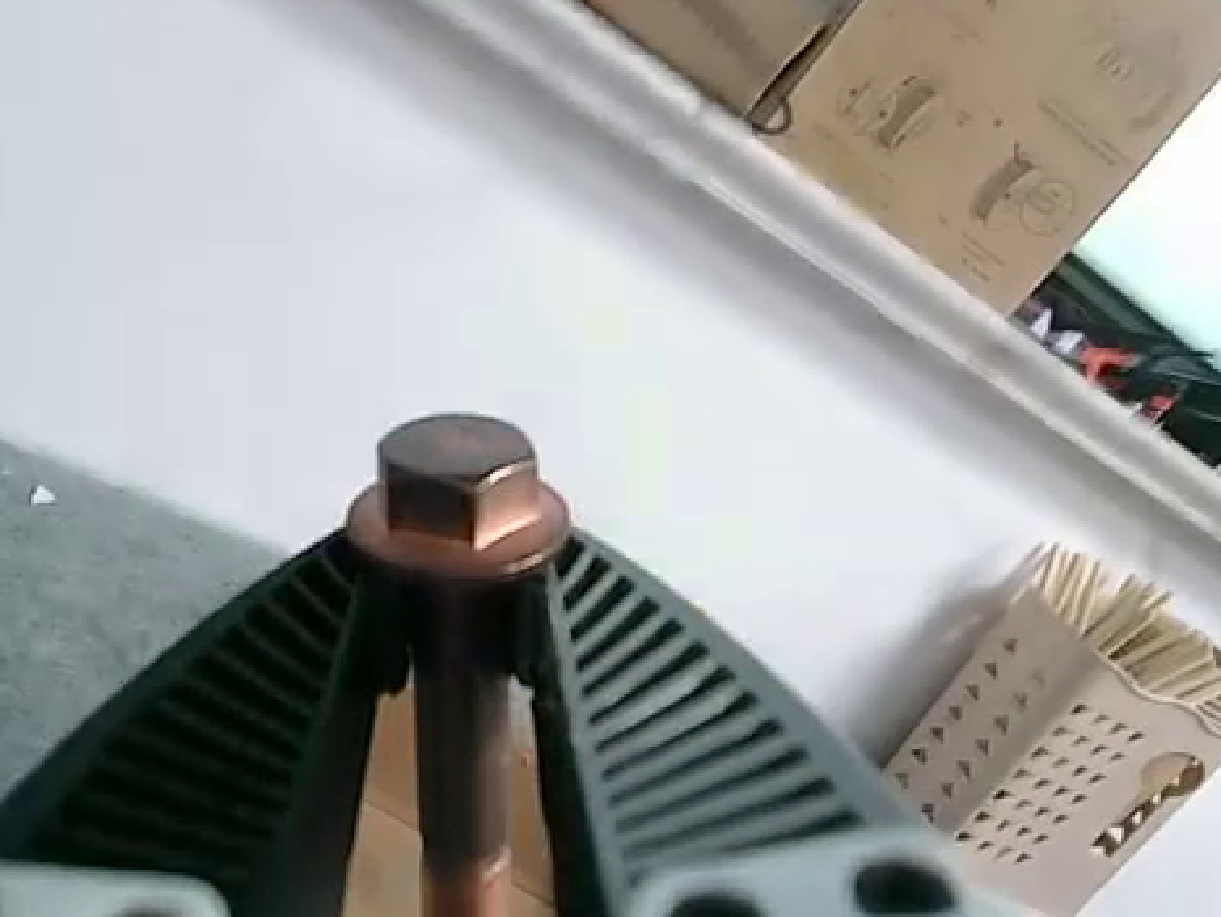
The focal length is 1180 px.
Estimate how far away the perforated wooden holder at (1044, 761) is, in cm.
70.0
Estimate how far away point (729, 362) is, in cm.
56.5
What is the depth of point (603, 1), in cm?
45.3
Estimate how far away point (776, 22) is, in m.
0.46
